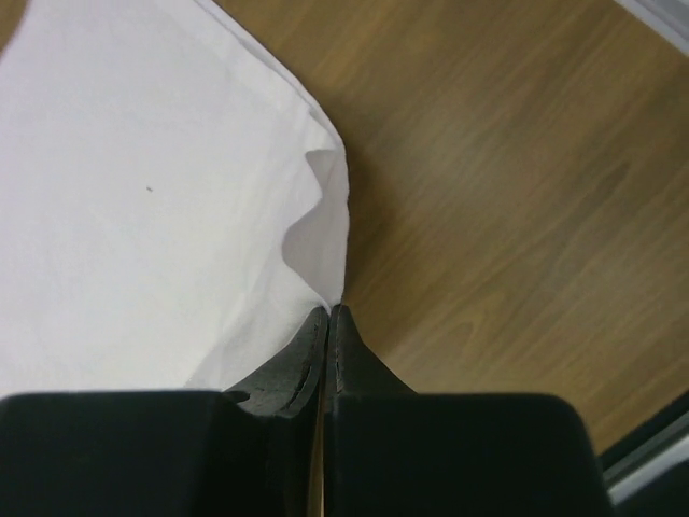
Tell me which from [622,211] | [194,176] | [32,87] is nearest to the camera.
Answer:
[622,211]

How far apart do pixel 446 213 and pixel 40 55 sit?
37.7 cm

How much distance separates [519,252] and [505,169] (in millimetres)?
54

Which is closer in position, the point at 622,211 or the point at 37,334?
the point at 622,211

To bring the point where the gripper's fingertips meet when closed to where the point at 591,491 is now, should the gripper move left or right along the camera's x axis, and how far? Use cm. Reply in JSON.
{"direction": "right", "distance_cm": 2.2}

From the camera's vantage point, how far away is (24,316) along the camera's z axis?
0.40 meters

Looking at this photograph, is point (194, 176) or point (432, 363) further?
point (194, 176)

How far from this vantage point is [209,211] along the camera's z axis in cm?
33.5

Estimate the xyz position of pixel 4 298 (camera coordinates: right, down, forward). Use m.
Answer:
(-0.332, 0.036, 0.408)

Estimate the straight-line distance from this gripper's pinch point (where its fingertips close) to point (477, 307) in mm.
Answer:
163

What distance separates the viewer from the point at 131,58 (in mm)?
342

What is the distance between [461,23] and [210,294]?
0.27 metres

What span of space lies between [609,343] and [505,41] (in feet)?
0.65

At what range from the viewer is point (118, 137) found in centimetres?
35.3

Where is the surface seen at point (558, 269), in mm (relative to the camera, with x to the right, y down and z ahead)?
(133, 5, 266)

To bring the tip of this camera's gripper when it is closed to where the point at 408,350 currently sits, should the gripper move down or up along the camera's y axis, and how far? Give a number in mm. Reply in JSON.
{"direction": "down", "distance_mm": 43}

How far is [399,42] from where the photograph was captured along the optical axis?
0.921 feet

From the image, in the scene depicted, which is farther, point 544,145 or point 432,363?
point 432,363

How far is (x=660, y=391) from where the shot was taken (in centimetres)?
25.6

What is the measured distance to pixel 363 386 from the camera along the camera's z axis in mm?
80

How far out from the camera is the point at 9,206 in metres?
0.40

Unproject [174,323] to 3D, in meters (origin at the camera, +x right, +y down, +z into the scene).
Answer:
(-0.143, 0.052, 0.354)

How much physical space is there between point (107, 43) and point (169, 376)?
28.2 centimetres

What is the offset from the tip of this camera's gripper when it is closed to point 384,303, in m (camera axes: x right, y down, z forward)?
(0.032, 0.010, 0.152)

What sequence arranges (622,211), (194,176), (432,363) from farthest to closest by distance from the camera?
(194,176) > (432,363) > (622,211)

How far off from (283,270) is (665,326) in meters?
0.25

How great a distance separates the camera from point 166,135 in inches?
13.38
